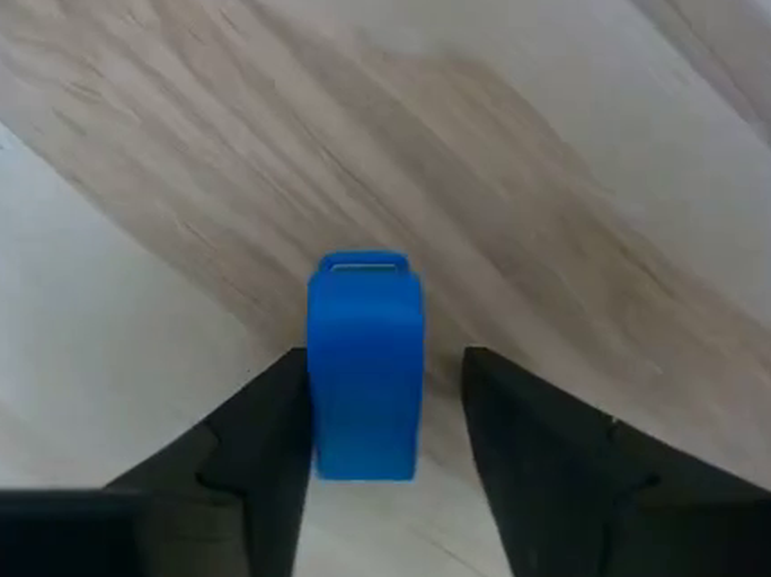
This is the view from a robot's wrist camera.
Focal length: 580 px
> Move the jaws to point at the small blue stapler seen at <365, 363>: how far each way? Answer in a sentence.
In the wrist camera view, aligning the jaws with the small blue stapler seen at <365, 363> takes a move of 6 millimeters to the left and 13 millimeters up.
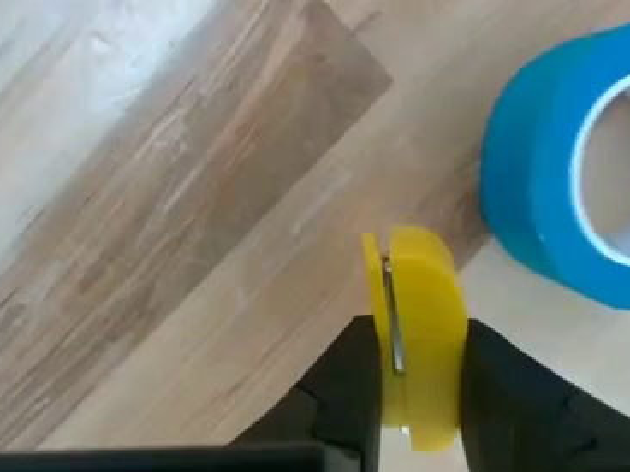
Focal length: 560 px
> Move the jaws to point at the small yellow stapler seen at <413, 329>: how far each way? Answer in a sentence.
In the wrist camera view, aligning the jaws with the small yellow stapler seen at <413, 329> takes a move of 3 millimeters to the left and 9 millimeters up.
